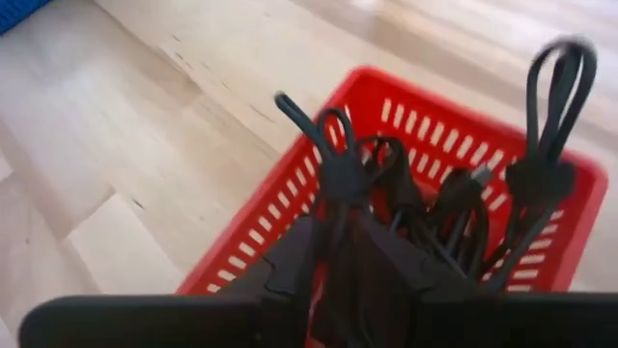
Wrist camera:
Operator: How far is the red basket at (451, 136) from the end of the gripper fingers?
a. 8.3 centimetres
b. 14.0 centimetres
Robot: a
